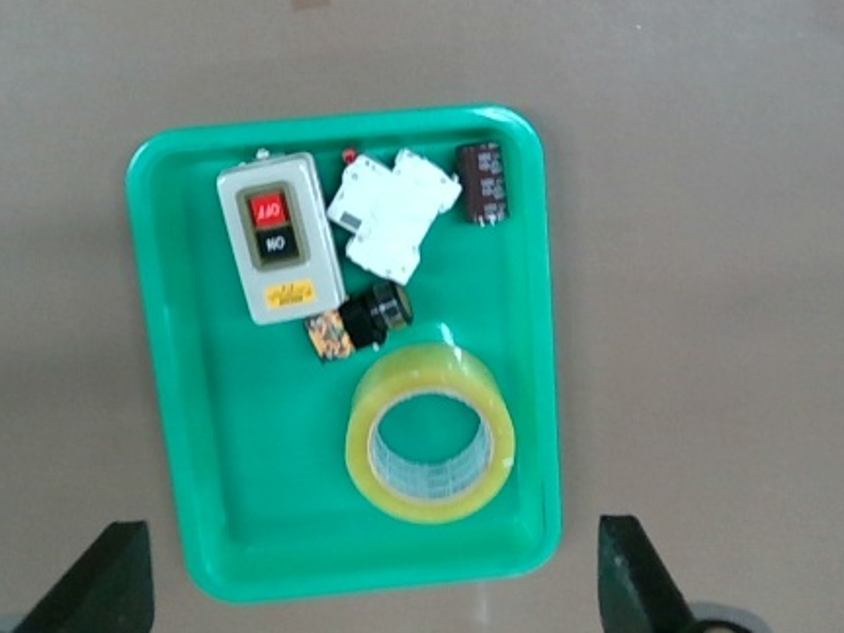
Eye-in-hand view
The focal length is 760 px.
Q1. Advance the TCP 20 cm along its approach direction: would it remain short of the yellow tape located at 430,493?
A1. yes

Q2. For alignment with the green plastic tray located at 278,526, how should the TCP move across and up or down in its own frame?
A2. left by 9.9 cm / down by 17.6 cm

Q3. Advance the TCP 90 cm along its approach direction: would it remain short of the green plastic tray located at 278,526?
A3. no

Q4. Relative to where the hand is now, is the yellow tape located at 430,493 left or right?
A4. right

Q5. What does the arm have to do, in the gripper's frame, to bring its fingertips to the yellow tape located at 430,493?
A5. right by 1.3 cm / down by 13.5 cm / forward by 33.7 cm

